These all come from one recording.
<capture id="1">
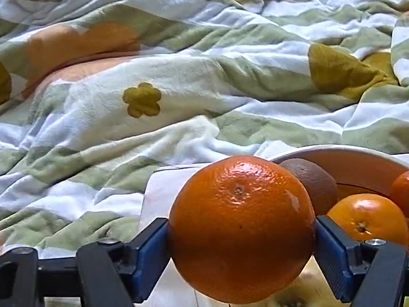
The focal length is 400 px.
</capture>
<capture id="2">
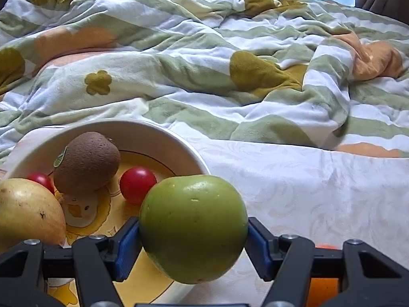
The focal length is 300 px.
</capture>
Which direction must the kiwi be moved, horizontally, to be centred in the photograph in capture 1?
left
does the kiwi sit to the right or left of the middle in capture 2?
left
